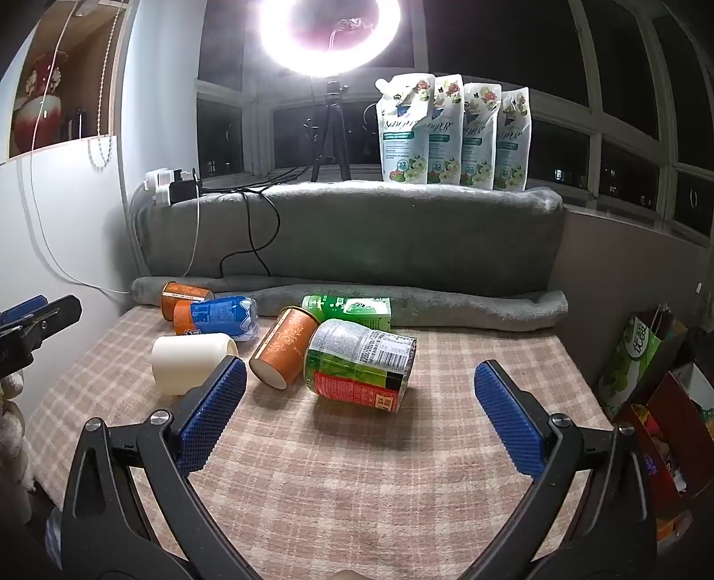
Say the depth of point [440, 151]. Measure in centimeters.
Answer: 44.5
From this vantage point, how far off is point [267, 264]? Measure in centimeters.
Answer: 44.6
how far away is point [267, 431] from point [454, 318]
Measure in centimeters.
Answer: 28.6
which one closer to camera, point [252, 458] or point [454, 318]?
Answer: point [252, 458]
